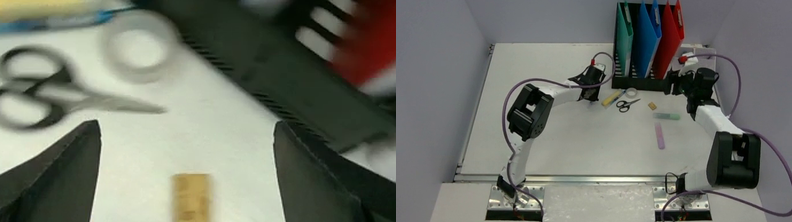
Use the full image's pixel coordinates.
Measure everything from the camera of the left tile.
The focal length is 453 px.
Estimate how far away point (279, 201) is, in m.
0.310
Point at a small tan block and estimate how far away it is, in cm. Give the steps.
Position in the image: (192, 198)
Edges: (171, 199), (211, 199)
Span in pixels = 211 - 171 = 40 px
Actual span ~ 2.6 cm
Depth = focal length * actual span / span in pixels = 453 * 2.6 / 40 = 29.4 cm
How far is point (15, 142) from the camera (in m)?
0.287
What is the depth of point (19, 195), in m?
0.086
